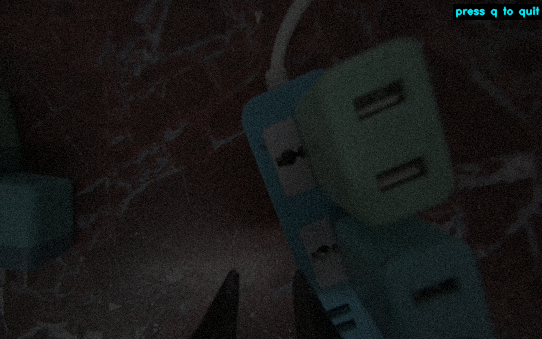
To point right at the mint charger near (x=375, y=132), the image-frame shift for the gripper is up.
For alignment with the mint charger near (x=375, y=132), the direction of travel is right.
